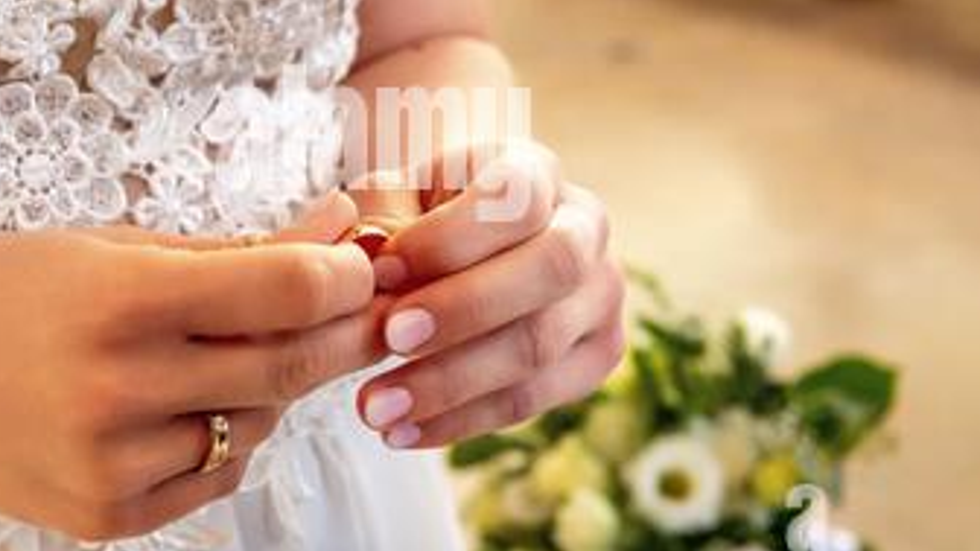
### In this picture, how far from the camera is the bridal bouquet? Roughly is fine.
1.8 meters.

